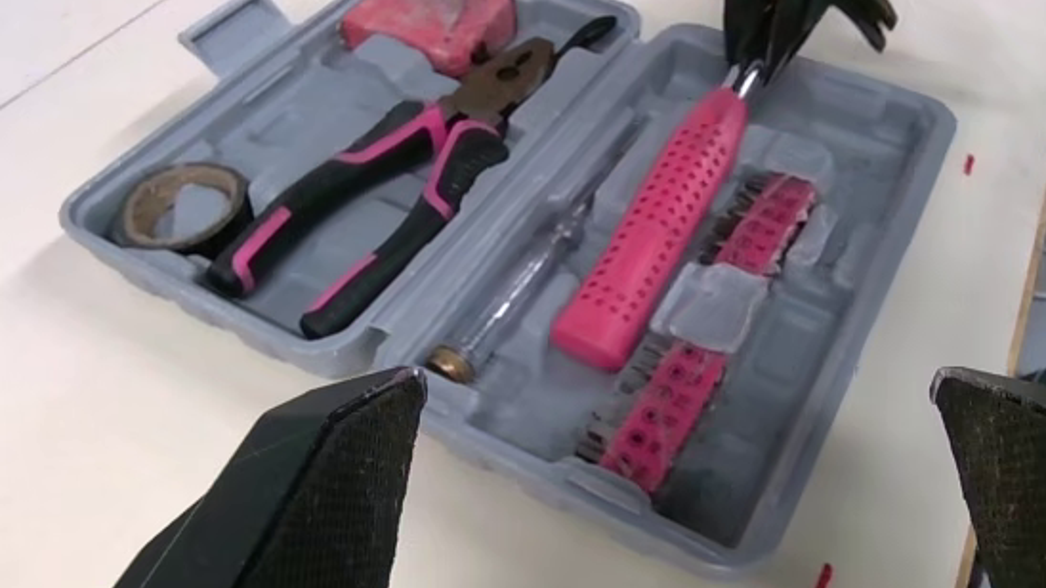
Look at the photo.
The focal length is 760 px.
Query: Left or right: which direction should I push the tape roll to widen its gap from the photo's centre line?
Result: Left
Query: Which vertical rule-of-thirds line is the tool case seen at (x=294, y=96) farther from: right or left?
Result: Right
Query: Which side edge, right or left, could the tape roll reach with the shorter sideways trip?
Result: Left
